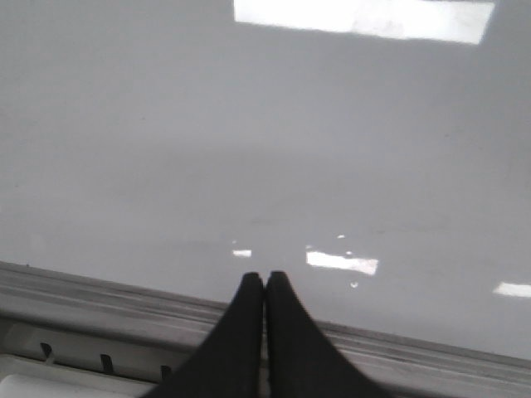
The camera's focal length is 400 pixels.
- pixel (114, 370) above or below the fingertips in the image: below
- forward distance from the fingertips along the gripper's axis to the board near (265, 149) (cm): 6.4
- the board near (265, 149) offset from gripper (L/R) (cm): 0.1 left
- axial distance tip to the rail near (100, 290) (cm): 4.4
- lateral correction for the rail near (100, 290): left
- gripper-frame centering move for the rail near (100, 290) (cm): 6.8 left, 2.6 down
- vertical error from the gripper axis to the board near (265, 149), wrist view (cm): 2.8 up
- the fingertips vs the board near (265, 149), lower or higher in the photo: lower
